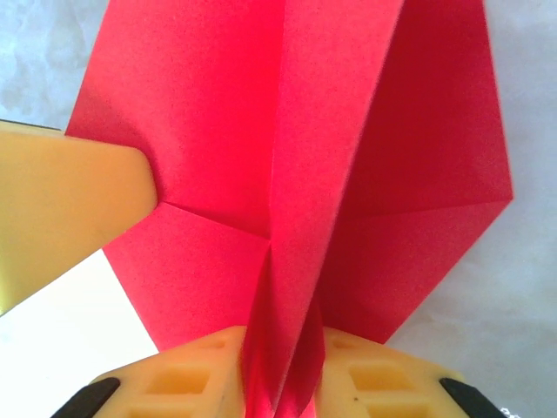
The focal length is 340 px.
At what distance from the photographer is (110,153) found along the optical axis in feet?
0.31

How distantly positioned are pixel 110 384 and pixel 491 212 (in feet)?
0.30

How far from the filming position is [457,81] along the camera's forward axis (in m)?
0.08

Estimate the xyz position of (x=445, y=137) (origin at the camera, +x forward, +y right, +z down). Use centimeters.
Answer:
(8.3, 4.1, -1.9)

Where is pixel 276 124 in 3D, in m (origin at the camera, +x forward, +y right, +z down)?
(0.100, -0.001, -0.026)

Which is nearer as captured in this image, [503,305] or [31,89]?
[503,305]

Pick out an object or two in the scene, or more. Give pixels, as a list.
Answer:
- paper plane [304,157]

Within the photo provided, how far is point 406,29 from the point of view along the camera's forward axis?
8.1cm

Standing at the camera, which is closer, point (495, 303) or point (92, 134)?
point (495, 303)

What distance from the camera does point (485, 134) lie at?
0.264ft

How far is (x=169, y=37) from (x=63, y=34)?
3.32 inches

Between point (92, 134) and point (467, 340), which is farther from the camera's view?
point (92, 134)

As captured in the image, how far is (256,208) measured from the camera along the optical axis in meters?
0.11

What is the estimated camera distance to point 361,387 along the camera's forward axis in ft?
0.23

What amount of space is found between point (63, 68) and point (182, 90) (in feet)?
0.29

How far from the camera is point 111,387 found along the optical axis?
61 millimetres

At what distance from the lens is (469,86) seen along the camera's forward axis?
0.08m

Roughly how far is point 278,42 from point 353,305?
0.08 meters
